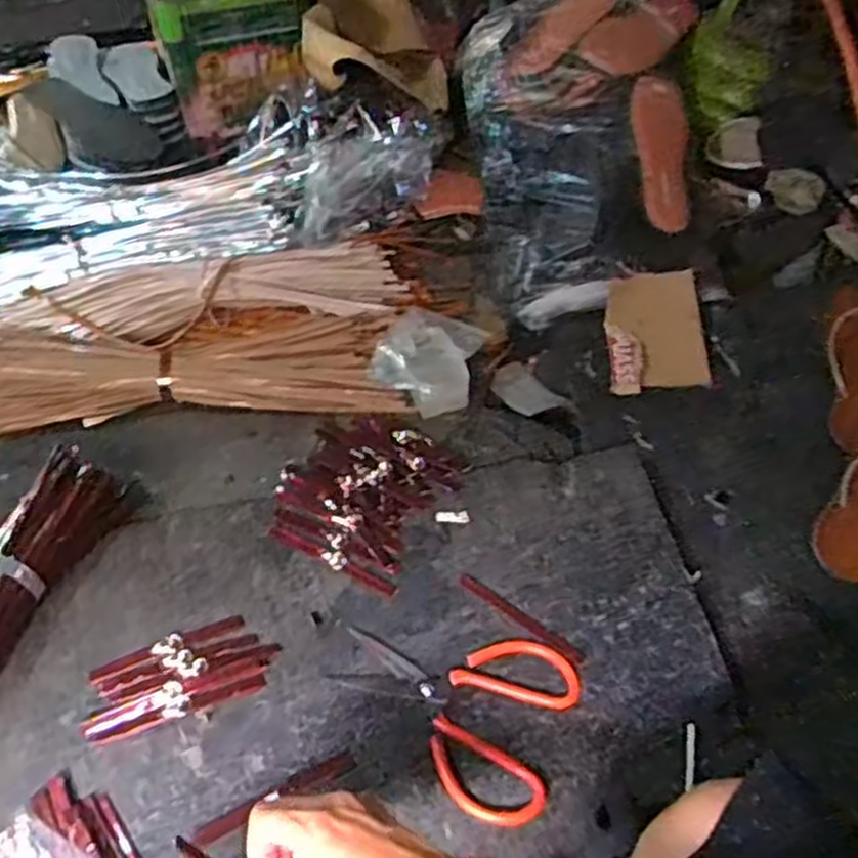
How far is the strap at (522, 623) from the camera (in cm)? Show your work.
Edges: (459, 578), (581, 660)
True size parallel to the image plane ≈ 14.0 cm
Apparent size = sqrt((581 - 459)^2 + (660 - 578)^2) = 147 px
Focal length ≈ 820 px
Distance from the camera = focal length * true size / apparent size = 820 * 14.0 / 147 = 78.1 cm
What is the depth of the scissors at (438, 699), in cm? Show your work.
Edges: (327, 678), (580, 678)
True size parallel to the image plane ≈ 22.5 cm
Apparent size = 580 - 327 = 253 px
Distance from the camera = focal length * true size / apparent size = 820 * 22.5 / 253 = 72.9 cm
